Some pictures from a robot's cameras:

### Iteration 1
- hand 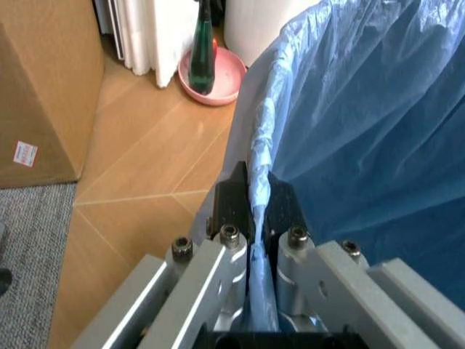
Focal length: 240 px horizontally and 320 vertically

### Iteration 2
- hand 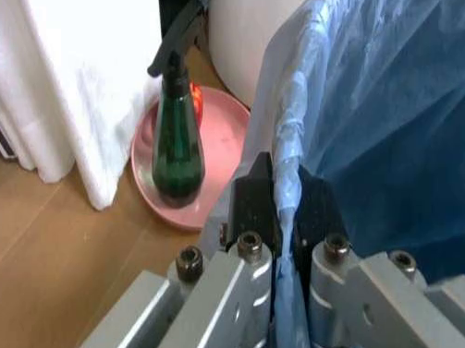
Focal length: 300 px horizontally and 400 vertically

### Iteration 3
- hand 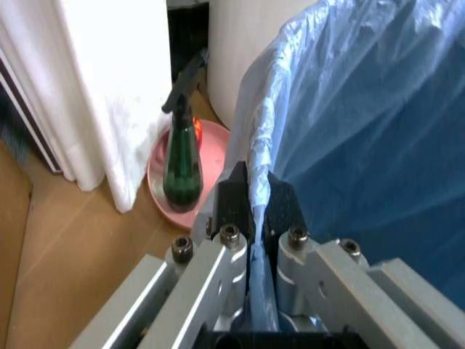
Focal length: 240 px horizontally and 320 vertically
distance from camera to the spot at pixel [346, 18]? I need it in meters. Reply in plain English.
The spot at pixel [346, 18] has a depth from the camera of 0.155 metres.

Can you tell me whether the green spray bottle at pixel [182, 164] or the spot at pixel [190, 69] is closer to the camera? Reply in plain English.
Between the green spray bottle at pixel [182, 164] and the spot at pixel [190, 69], the lens is nearest to the spot at pixel [190, 69].

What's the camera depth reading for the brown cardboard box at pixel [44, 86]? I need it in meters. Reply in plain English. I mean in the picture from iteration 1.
The camera's distance to the brown cardboard box at pixel [44, 86] comes out to 0.388 metres.

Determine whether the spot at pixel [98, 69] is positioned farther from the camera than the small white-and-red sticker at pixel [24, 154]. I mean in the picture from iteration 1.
Yes.

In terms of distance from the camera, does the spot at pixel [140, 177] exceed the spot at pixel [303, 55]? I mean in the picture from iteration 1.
Yes.

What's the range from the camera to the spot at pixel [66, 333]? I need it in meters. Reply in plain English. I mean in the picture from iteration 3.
From where the picture was taken, the spot at pixel [66, 333] is about 0.364 metres away.

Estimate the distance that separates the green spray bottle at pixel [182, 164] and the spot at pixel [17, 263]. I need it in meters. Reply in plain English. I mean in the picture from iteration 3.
A string stretched from the green spray bottle at pixel [182, 164] to the spot at pixel [17, 263] would measure 0.294 metres.

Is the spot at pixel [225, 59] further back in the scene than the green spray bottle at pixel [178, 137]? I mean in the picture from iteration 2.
Yes.

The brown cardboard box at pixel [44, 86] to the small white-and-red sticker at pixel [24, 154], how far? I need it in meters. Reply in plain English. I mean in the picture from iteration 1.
The small white-and-red sticker at pixel [24, 154] lies at a distance from the brown cardboard box at pixel [44, 86] of about 0.118 metres.

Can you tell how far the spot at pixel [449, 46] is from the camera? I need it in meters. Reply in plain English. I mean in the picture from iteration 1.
The distance from the camera to the spot at pixel [449, 46] is 0.156 metres.

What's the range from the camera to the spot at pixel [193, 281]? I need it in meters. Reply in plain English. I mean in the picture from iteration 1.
The spot at pixel [193, 281] has a depth from the camera of 0.072 metres.

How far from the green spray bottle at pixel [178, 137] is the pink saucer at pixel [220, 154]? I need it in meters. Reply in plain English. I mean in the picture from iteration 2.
The distance separating the pink saucer at pixel [220, 154] and the green spray bottle at pixel [178, 137] is roughly 0.138 metres.

